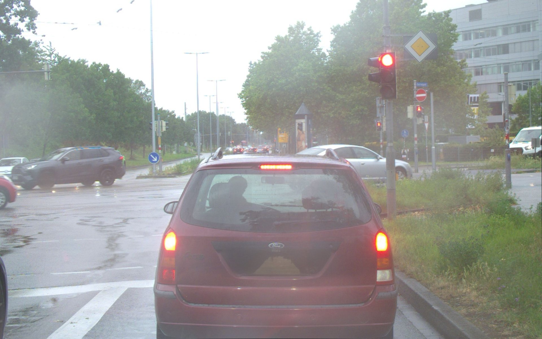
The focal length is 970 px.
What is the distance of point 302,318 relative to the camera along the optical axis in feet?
19.8

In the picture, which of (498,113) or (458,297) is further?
(458,297)

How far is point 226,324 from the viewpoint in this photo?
238 inches

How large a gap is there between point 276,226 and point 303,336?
0.70m

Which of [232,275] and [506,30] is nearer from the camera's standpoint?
[232,275]

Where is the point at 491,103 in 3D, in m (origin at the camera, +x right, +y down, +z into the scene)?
(1.65, -0.46, 7.17)

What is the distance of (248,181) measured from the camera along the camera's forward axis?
20.1 ft

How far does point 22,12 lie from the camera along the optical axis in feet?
220

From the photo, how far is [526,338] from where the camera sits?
7087mm

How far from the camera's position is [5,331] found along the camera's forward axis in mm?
6717

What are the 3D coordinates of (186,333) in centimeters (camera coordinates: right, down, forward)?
(-52, 104, 606)

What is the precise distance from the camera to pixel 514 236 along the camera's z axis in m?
12.0

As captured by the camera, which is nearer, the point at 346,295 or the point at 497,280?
the point at 346,295

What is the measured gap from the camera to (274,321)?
6018mm

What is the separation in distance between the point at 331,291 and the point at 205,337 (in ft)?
2.75

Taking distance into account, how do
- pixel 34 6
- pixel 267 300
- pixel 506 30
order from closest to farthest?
pixel 267 300 → pixel 506 30 → pixel 34 6

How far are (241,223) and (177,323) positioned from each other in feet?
2.42

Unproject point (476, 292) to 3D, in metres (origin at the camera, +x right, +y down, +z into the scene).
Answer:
(1.93, 1.17, 9.02)

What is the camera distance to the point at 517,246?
11127 mm

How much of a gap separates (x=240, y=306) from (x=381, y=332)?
0.90 meters

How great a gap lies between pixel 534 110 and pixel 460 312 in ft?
6.93

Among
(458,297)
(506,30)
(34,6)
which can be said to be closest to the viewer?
(506,30)

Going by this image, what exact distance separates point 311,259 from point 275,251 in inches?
9.1
